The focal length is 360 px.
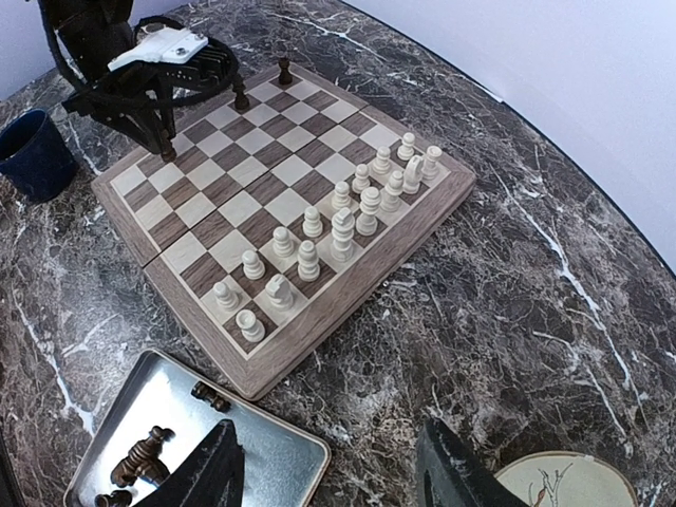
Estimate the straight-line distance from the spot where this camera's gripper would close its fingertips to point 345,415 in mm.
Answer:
172

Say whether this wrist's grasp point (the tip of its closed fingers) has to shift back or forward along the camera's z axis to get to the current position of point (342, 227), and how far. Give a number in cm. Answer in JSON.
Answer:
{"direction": "forward", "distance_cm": 15.3}

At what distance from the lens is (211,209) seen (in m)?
0.31

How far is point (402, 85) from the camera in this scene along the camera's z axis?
1.441 ft

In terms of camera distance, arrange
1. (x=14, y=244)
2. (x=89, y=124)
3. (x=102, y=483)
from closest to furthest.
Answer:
1. (x=102, y=483)
2. (x=14, y=244)
3. (x=89, y=124)

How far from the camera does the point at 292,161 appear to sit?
335 millimetres

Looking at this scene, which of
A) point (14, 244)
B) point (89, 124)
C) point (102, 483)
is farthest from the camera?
point (89, 124)

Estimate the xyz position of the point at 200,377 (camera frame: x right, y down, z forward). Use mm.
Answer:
(-97, 94, 253)

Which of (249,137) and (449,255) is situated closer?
(449,255)

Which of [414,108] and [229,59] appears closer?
[229,59]

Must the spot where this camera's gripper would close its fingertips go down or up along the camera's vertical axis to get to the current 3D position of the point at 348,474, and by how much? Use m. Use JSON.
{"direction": "down", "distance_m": 0.108}

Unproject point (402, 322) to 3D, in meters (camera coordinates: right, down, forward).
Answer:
(0.061, 0.055, 0.287)

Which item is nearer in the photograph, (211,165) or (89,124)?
(211,165)

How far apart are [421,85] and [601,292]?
13.36 inches

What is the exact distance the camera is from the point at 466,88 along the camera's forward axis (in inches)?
17.38

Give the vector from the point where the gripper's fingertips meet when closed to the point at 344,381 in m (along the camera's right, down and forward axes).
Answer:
(0.012, 0.045, 0.170)

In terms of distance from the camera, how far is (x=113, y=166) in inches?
13.36

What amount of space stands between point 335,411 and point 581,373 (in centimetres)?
22.3

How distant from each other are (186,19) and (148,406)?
26.30 inches

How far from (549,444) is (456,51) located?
20.97 inches

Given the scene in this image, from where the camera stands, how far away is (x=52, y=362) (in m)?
0.26

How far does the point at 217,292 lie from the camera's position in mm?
243

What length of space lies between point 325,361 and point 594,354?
0.25 metres

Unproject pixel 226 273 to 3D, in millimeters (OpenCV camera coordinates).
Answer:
(-80, 15, 279)

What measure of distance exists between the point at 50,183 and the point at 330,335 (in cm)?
36.5

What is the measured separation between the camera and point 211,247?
29.0 cm

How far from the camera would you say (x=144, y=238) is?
0.965ft
